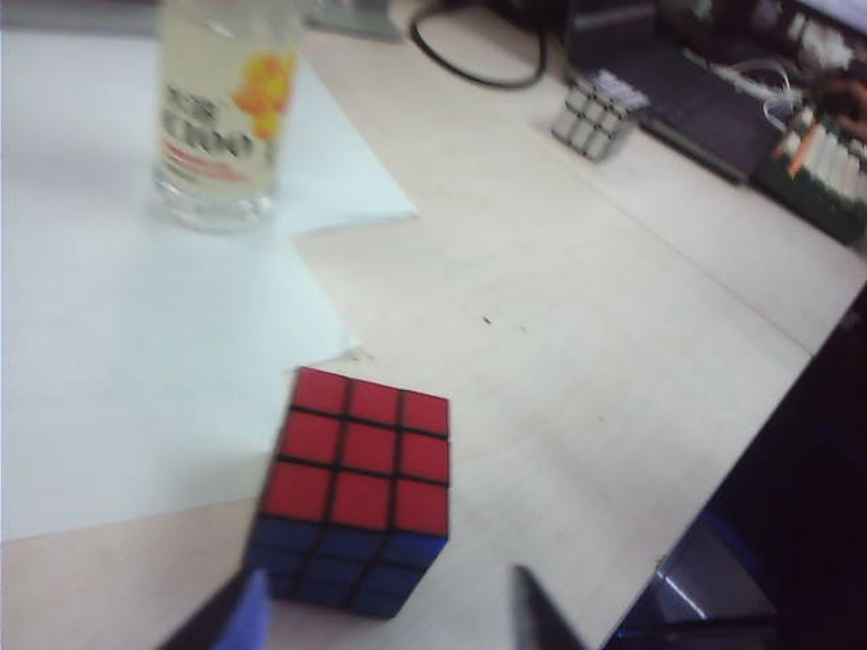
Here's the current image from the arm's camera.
Pushing the bottle at (230, 50) from its right side in the image, would it travel toward the middle or the edge of the photo?
the edge

Of left or right, which half of the picture lacks the bottle at (230, 50)?
right

Assuming the cube at (350, 522) and the bottle at (230, 50) were identical in real size, which would cover more pixels, the cube at (350, 522) or the bottle at (230, 50)?
the cube

